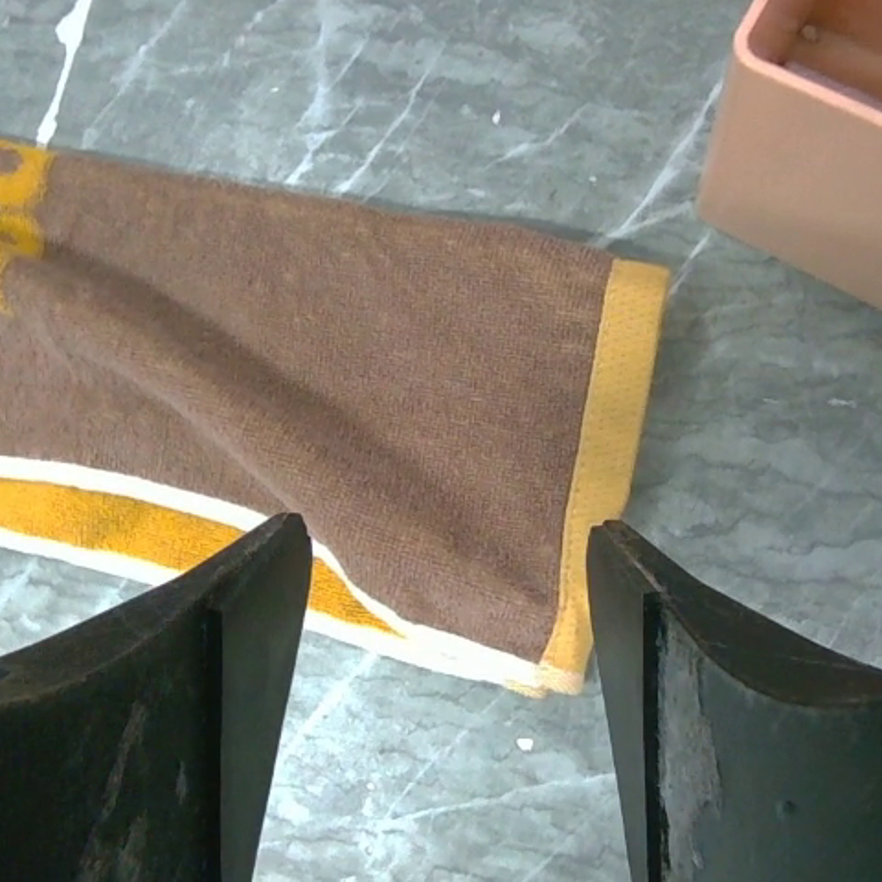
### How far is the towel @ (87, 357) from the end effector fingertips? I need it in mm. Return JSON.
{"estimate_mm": 156}

